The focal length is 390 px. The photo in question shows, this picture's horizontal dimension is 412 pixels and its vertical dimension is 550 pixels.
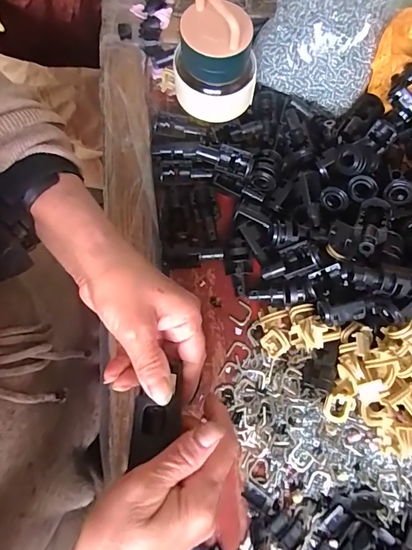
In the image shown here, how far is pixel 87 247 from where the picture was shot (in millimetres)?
266

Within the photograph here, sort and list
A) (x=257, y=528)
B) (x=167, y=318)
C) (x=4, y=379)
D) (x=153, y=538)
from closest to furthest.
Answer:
(x=153, y=538) < (x=167, y=318) < (x=4, y=379) < (x=257, y=528)

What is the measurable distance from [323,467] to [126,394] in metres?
0.171

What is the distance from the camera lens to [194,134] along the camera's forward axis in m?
0.387

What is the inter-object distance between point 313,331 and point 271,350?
0.043m

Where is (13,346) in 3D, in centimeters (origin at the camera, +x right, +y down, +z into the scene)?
(-13.5, 4.8, 31.0)

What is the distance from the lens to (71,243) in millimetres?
273

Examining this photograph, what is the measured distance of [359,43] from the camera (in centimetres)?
32.2

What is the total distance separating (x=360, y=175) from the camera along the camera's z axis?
0.332 meters

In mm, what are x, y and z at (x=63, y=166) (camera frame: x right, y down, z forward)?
(-102, -80, 292)

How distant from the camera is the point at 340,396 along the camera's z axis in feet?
1.071

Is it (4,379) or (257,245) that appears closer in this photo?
(4,379)

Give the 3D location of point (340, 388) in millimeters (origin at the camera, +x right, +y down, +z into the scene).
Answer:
(112, 92, 331)

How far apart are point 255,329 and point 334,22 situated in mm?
287

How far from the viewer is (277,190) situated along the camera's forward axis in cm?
36.6

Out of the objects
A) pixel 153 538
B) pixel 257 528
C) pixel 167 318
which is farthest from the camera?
pixel 257 528

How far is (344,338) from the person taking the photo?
0.328 meters

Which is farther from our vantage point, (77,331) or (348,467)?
(77,331)

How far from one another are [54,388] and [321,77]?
36.1 centimetres

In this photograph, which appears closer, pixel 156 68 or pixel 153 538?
pixel 153 538

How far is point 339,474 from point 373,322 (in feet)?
0.404

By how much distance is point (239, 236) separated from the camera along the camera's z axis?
0.359 m

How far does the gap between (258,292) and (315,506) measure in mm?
175
